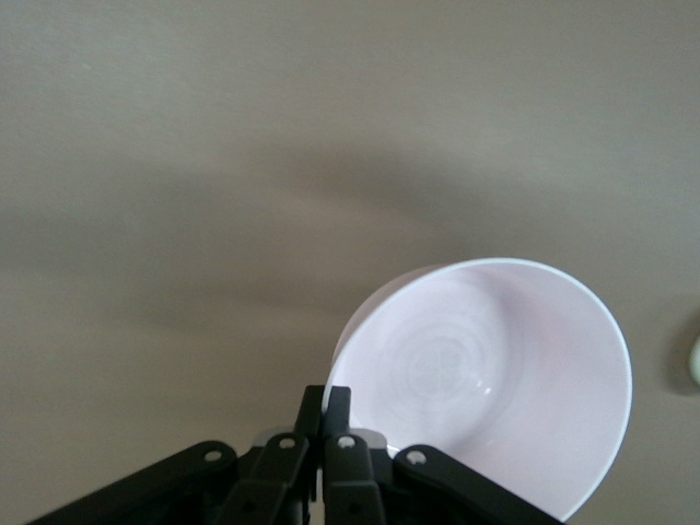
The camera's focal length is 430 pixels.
### what is distance of the pink bowl at [493, 383] to the camera
Reply in plain English.
Maybe 7.6 inches.

### How far away does the spot at pixel [263, 211] sit from the point where this was shot? Reply in plain English.
About 12.3 inches.

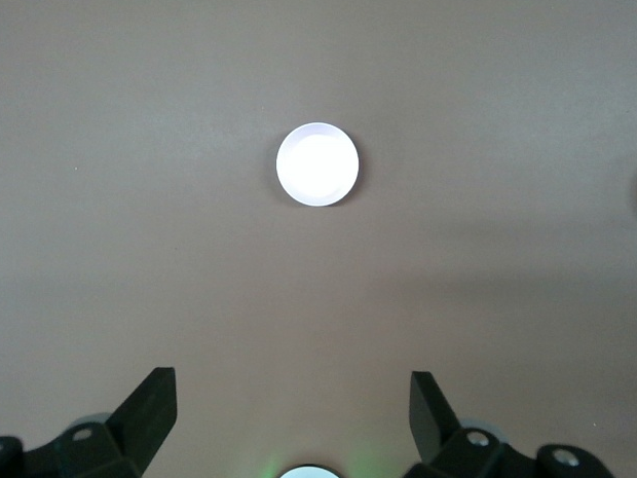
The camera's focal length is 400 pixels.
### what is distance of the spot at pixel [250, 26] to the camera
Reply in plain English.
Maybe 23.6 inches.

### How far away does the spot at pixel [561, 59] sit from the point where this was shot? Reply in plain English.
About 22.7 inches.

